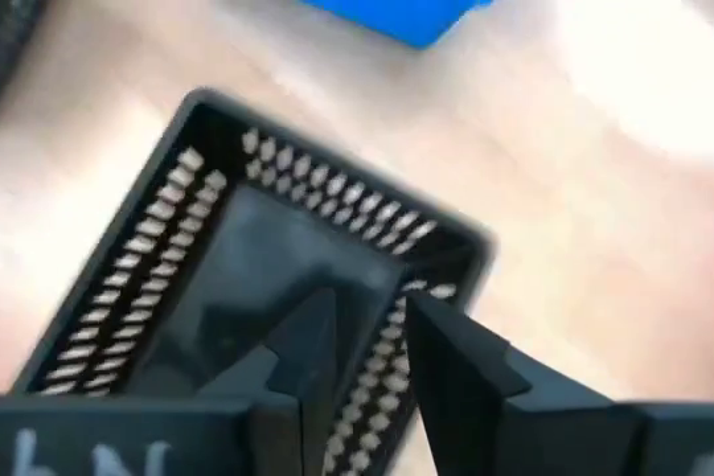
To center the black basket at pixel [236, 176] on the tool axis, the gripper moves 0.051 m left and 0.017 m up.
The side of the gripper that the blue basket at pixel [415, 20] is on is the right.
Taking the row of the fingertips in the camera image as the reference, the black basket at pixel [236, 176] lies above it.
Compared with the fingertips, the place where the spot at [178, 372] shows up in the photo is lower.
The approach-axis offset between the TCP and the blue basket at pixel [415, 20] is 0.102 m.
